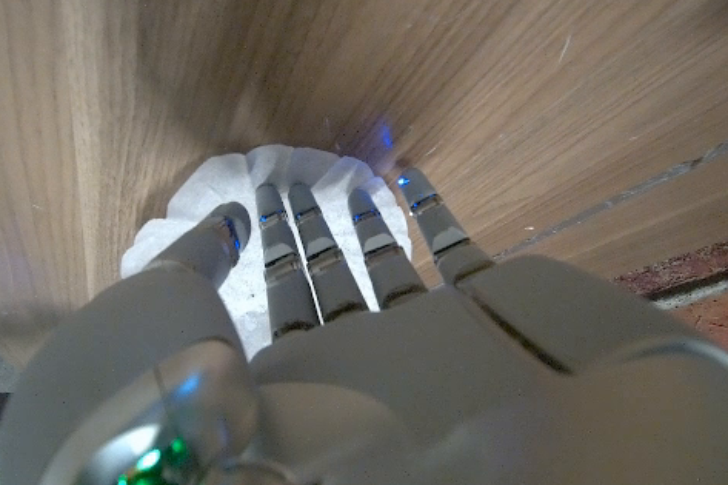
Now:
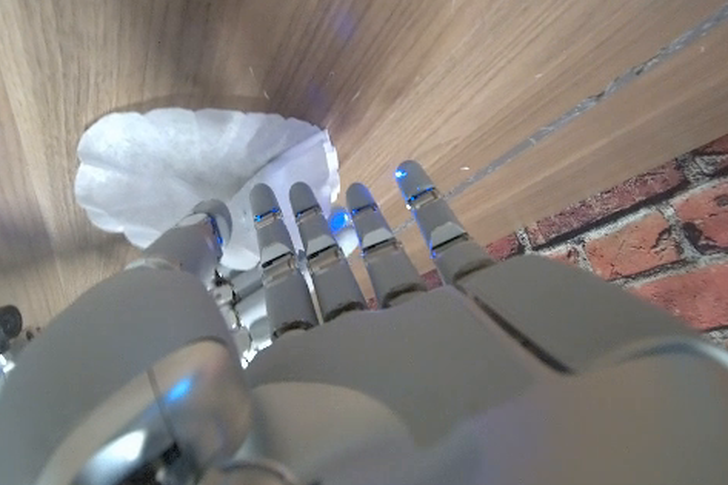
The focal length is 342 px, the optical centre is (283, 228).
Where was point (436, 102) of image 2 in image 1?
[515, 160]
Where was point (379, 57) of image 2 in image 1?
[465, 113]
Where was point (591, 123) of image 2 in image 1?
[678, 190]
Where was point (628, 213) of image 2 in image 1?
[705, 285]
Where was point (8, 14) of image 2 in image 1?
[89, 55]
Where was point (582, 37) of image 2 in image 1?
[692, 101]
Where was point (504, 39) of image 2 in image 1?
[604, 99]
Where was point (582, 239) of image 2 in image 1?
hidden
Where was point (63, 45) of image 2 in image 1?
[139, 88]
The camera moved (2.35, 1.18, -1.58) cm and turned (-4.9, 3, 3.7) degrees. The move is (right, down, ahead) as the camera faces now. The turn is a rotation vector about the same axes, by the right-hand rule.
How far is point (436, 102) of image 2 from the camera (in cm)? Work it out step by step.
Match in image 1: (515, 160)
Lens distortion: small, but non-square pixels can throw off triangulation
Estimated depth ≈ 21.3 cm
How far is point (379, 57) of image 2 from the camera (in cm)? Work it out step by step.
Match in image 1: (465, 113)
Lens distortion: small, but non-square pixels can throw off triangulation
Estimated depth ≈ 17.2 cm
